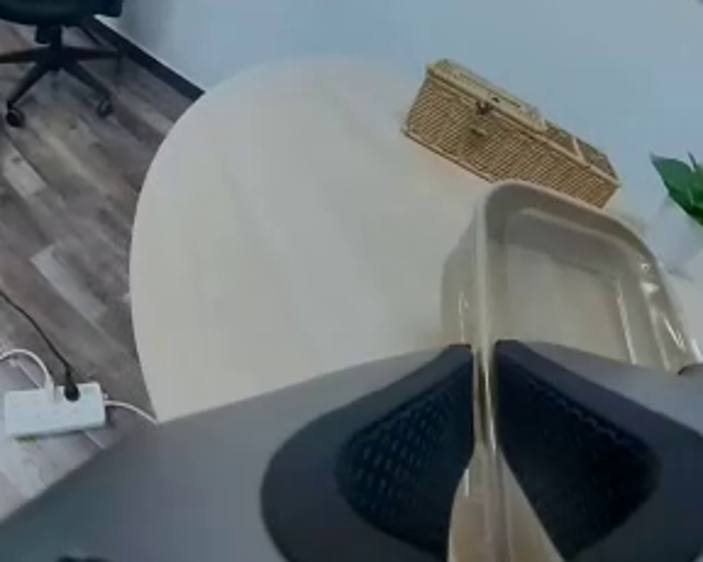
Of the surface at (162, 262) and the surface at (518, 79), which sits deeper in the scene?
surface at (518, 79)
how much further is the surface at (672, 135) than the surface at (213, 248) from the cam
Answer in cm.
58.6
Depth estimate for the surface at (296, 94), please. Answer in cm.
43.0
